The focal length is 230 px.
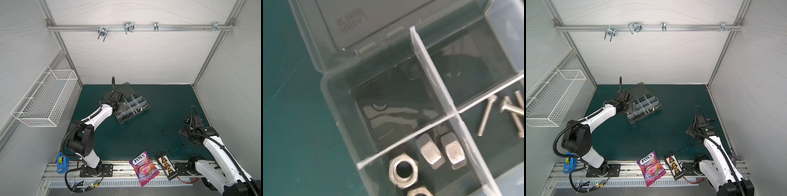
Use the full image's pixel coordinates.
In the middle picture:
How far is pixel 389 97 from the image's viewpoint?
21.1 centimetres

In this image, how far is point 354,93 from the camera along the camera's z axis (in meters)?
0.215

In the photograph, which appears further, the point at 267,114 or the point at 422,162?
the point at 267,114

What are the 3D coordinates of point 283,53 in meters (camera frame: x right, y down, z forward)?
(-0.102, -0.039, 0.233)

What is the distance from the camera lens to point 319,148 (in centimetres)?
21.8

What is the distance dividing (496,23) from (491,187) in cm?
12.7

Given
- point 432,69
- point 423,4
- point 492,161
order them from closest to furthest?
point 432,69
point 492,161
point 423,4

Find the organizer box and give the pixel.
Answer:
(339,107)

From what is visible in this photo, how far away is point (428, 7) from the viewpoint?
21.1 centimetres

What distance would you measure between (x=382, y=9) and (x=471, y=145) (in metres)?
0.140

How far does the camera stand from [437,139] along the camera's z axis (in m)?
0.198

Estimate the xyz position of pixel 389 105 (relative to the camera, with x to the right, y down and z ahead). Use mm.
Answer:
(-3, 6, 210)

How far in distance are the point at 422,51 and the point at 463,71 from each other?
0.205 feet

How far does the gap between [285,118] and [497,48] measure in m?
0.202

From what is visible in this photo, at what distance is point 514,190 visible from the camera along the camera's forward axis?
0.153 meters

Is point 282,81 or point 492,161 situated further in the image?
point 282,81

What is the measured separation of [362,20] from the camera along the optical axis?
8.58 inches

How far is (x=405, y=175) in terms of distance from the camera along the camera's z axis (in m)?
0.201
